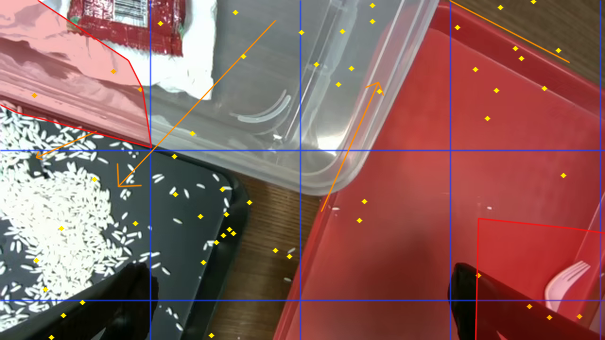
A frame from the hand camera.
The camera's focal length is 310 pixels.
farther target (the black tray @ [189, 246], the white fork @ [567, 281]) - the white fork
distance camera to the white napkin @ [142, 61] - 0.181 m
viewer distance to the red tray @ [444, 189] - 0.259 m
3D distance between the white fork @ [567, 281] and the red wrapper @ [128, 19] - 0.430 m
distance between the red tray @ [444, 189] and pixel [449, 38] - 0.121 m
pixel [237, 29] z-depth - 0.200 m
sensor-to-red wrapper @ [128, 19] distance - 0.170 m
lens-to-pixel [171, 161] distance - 0.205 m
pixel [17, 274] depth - 0.193 m
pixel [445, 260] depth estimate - 0.271 m
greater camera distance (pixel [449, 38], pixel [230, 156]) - pixel [449, 38]
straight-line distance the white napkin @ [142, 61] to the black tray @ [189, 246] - 0.125 m
